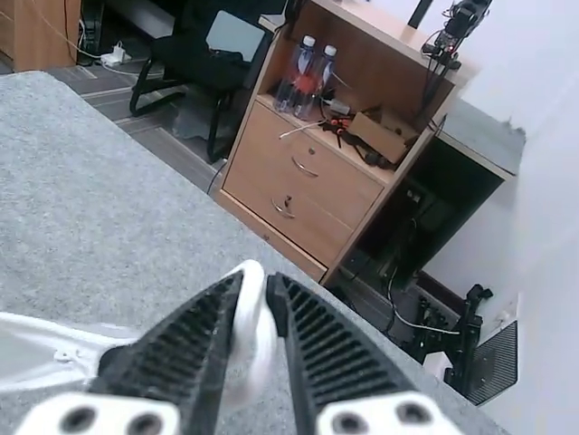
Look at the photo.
Check whether the distance from the camera to the black chair seen at (194, 63) is below 0.79 m. Return a boolean.
false

Judging from the image, how far is the surface at (197, 237) from the black chair seen at (194, 63)? Tell me briefly.
It comes to 1.47 m.

Quick one: depth of the surface at (533, 89)? Tell me briefly.
The surface at (533, 89) sits about 1.40 m away.

Which is the closer of the two, the surface at (398, 39) or the surface at (197, 237)? Tell me briefly.
The surface at (197, 237) is closer to the camera.

Can you see whether the surface at (211, 186) or the surface at (223, 235) is farther from the camera? Tell me briefly.
I think the surface at (211, 186).

How far is the surface at (398, 133) from where the picture was taken? Tell me briefly.
About 1.29 m from the camera.

how far away is the surface at (545, 287) from the camera in this shot
Tell me briefly.
About 1.33 m from the camera.

